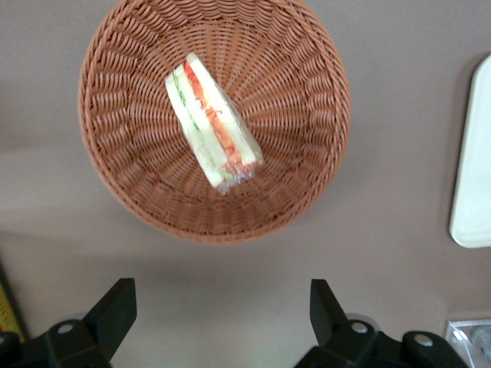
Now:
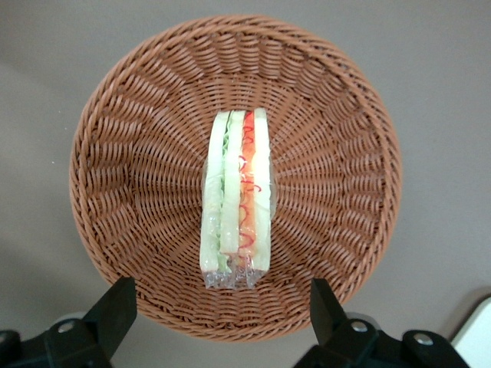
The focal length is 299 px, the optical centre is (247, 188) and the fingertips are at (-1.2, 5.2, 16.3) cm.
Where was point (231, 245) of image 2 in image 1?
[221, 160]
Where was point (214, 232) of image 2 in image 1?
[206, 159]
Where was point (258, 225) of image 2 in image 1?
[231, 136]
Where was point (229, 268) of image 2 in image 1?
[230, 174]
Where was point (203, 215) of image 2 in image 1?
[194, 152]
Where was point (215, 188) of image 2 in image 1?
[192, 131]
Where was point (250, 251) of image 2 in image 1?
[236, 155]
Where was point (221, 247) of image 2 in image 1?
[216, 165]
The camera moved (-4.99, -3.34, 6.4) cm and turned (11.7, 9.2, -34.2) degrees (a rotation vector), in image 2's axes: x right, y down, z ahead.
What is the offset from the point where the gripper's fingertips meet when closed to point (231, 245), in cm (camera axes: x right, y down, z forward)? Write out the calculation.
In image 1: (221, 160)
Lens distortion: small
Without the rotation = (221, 160) rotated by (-11.7, -9.2, 34.2) degrees = (177, 194)
Disparity in x = 177 - 231 = -54 px
Pixels from centre = 177 - 247 = -70 px
Depth = (focal length * move right - pixels from centre * move ahead) / disparity = (299 * (-4.99) - (-70) * 6.4) / (-54) = (-1492.01 - (-448)) / (-54) = -1044.01 / (-54) = 19.3 cm
Right of the camera = (x - centre x) * depth / focal length = (231 - 247) * 19.3 / 299 = -1.0 cm
Down from the camera = (y - centre y) * depth / focal length = (245 - 188) * 19.3 / 299 = 3.7 cm
Offset = (right, down, depth) - fingertips = (-1.0, 3.7, 19.3) - (-1.2, 5.2, 16.3) = (0.2, -1.5, 3.0) cm
Between the fingers? no
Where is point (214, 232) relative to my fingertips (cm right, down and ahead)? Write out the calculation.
In image 1: (206, 159)
Lens distortion: small
Without the rotation = (206, 159) rotated by (-11.7, -9.2, 34.2) degrees = (165, 184)
Disparity in x = 165 - 214 = -49 px
Pixels from centre = 165 - 247 = -82 px
Depth = (focal length * move right - pixels from centre * move ahead) / disparity = (299 * (-4.99) - (-82) * 6.4) / (-49) = (-1492.01 - (-524.8)) / (-49) = -967.21 / (-49) = 19.7 cm
Right of the camera = (x - centre x) * depth / focal length = (214 - 247) * 19.7 / 299 = -2.2 cm
Down from the camera = (y - centre y) * depth / focal length = (232 - 188) * 19.7 / 299 = 2.9 cm
Offset = (right, down, depth) - fingertips = (-2.2, 2.9, 19.7) - (-1.2, 5.2, 16.3) = (-1.0, -2.3, 3.4) cm
Between the fingers? no
